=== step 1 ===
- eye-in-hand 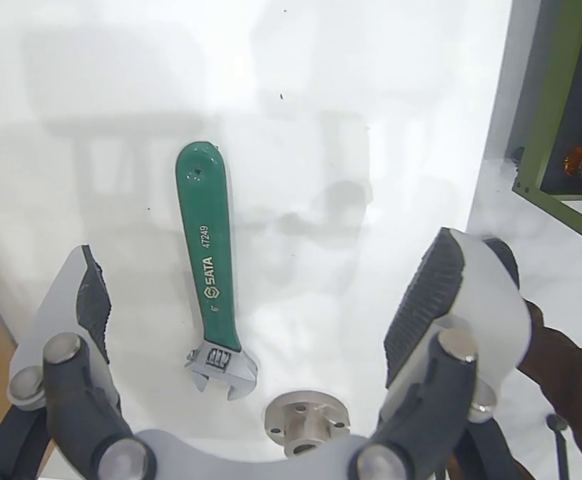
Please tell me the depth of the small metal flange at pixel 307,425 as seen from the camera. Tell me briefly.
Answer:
21.0 cm from the camera.
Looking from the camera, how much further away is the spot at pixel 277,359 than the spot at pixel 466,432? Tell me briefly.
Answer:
Depth difference is 12.1 cm.
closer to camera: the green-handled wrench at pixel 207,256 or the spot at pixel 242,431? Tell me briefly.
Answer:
The green-handled wrench at pixel 207,256 is nearer.
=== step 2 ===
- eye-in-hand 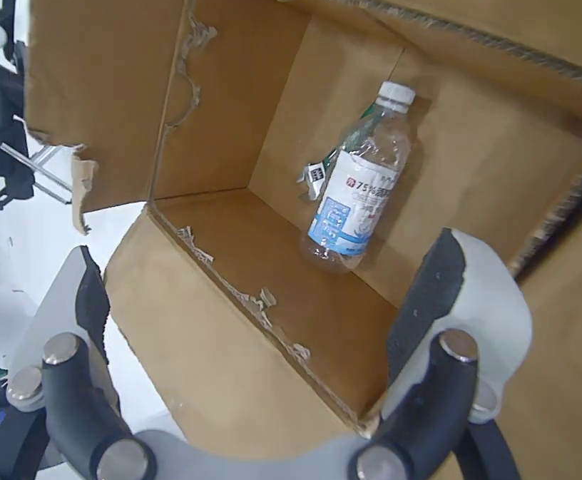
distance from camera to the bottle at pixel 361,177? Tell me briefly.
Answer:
It's roughly 30.2 cm from the lens.
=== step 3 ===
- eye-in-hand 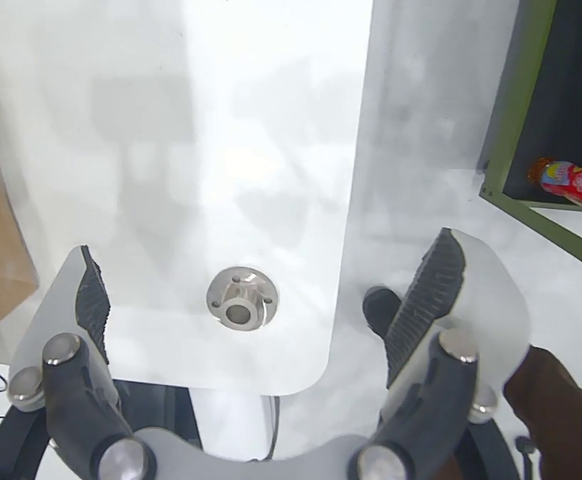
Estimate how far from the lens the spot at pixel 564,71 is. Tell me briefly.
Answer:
Its depth is about 62.5 cm.
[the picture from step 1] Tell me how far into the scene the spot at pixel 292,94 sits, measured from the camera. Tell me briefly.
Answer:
I'd say 12.8 cm.
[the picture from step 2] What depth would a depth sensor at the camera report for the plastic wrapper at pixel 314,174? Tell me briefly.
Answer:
Maybe 38.8 cm.
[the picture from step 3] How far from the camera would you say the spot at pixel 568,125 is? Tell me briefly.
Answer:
66.5 cm, roughly.
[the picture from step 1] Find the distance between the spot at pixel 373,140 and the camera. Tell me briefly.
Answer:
About 13.7 cm.
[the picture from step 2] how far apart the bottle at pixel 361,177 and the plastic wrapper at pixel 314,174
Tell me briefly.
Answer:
That's roughly 9.6 cm.
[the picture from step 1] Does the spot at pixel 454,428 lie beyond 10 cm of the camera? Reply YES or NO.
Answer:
NO
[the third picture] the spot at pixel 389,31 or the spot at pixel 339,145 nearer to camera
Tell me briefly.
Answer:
Should be the spot at pixel 339,145.
